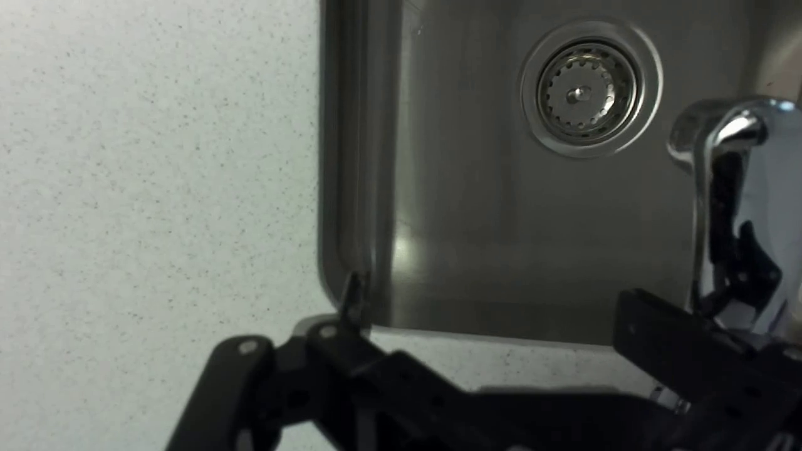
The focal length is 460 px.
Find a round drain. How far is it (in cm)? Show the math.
Pixel: (591, 74)
Endpoints: (520, 89), (661, 89)
Span in the image = 661 - 520 = 141 px
Real span ≈ 11.7 cm
Distance from the camera = focal length × real span / span in the image = 460 × 11.7 / 141 = 38.2 cm
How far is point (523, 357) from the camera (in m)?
0.278
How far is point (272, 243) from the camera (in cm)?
27.6
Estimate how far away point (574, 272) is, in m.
0.411
